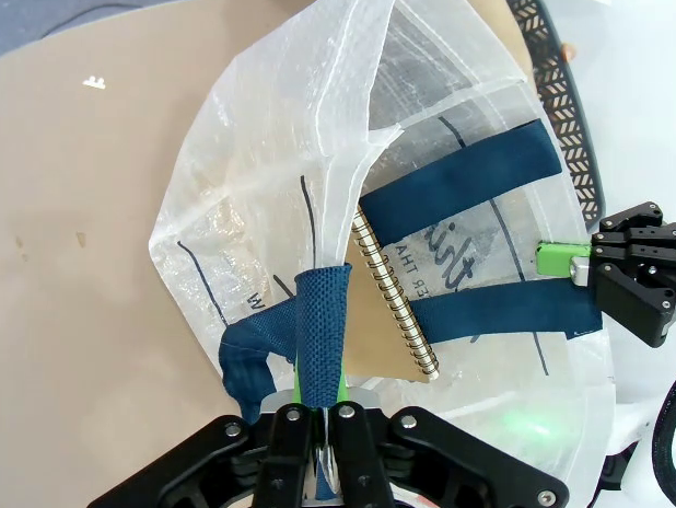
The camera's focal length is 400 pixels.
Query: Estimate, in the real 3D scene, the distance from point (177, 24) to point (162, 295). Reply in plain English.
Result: Around 253 millimetres, point to point.
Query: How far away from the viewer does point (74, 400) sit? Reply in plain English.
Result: 267 millimetres.
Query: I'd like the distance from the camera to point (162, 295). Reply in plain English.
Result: Approximately 311 millimetres.
